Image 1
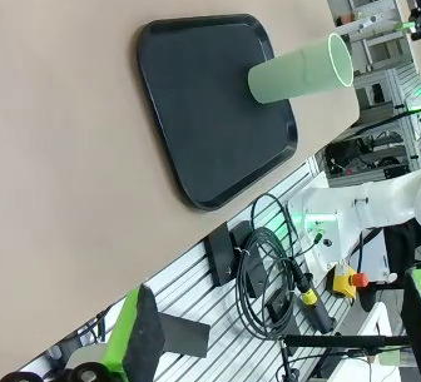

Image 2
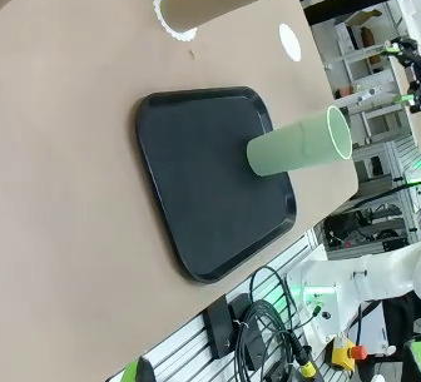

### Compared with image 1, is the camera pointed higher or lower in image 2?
higher

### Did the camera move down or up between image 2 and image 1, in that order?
down

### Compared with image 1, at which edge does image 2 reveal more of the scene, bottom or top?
top

